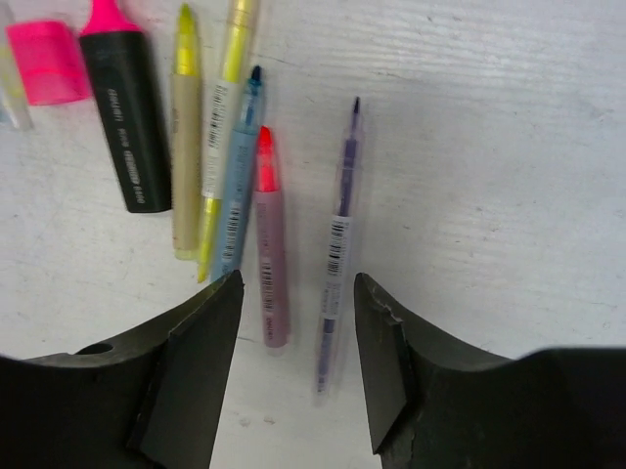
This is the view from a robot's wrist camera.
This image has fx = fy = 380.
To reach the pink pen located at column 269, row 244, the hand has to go left.
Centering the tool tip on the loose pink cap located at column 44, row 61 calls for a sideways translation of 0.11 meters left.
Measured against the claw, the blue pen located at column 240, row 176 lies left.
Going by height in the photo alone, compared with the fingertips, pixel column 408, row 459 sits lower.
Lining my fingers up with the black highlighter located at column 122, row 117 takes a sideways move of 0.07 meters left.
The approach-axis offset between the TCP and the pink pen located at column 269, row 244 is 0.02 meters.
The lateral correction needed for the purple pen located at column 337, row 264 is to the right.
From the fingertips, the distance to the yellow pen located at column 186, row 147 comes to 0.07 meters.
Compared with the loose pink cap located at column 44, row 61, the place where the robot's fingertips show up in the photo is lower.
